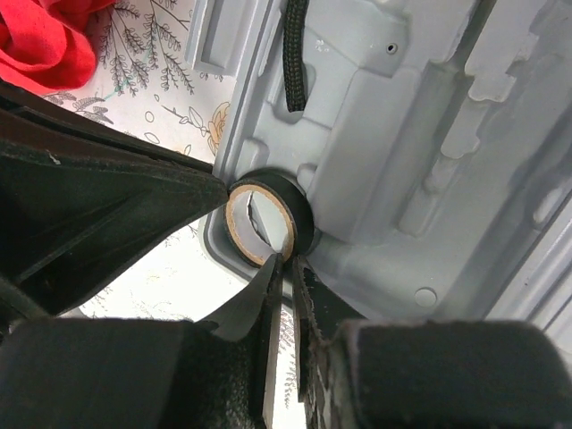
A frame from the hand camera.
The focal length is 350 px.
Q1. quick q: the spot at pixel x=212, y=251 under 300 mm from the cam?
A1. yes

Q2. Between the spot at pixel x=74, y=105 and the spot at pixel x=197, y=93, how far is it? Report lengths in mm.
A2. approximately 97 mm

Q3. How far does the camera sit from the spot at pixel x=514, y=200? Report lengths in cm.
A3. approximately 11.6 cm

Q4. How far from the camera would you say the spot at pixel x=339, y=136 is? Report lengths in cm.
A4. approximately 13.0 cm

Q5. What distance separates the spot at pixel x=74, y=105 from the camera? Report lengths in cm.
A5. approximately 21.4 cm

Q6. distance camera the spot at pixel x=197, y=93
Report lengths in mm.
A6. approximately 173 mm

